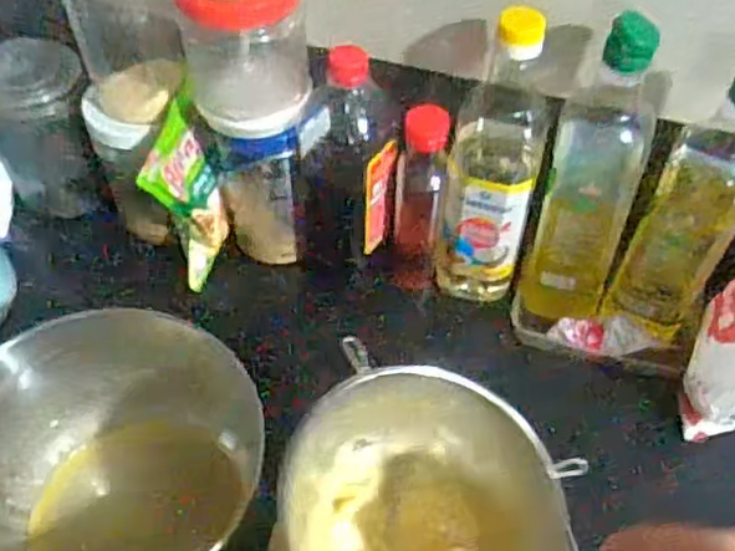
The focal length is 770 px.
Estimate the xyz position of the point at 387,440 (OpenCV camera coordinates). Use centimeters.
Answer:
(1.3, 11.0, 50.3)

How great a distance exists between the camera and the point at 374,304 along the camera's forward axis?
741mm

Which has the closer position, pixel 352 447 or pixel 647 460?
pixel 352 447

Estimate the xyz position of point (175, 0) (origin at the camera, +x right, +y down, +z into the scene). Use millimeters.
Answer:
(-141, -202, 584)

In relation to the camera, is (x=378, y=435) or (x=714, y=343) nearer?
(x=378, y=435)

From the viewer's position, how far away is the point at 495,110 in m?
0.646

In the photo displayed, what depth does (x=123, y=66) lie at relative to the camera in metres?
0.646

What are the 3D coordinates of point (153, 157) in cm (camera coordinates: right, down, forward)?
(-17.6, -9.7, 64.5)

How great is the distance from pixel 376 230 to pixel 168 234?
22.5 cm

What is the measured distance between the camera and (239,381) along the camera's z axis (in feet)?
1.806

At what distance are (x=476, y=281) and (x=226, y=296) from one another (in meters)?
0.254

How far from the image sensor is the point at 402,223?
69.7 cm

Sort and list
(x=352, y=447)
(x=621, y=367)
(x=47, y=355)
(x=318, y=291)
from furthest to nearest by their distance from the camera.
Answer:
(x=318, y=291) > (x=621, y=367) > (x=47, y=355) > (x=352, y=447)

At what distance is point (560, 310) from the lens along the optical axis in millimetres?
693

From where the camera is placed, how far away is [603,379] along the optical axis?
0.686 metres

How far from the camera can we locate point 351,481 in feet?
1.596

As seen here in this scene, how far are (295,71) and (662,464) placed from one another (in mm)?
465

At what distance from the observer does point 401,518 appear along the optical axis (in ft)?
1.614

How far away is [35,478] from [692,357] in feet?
1.822

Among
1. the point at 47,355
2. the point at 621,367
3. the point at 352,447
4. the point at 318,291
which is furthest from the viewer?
the point at 318,291

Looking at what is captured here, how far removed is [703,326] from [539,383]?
0.503ft

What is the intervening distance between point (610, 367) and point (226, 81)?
40.9 centimetres

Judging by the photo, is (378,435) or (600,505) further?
(600,505)
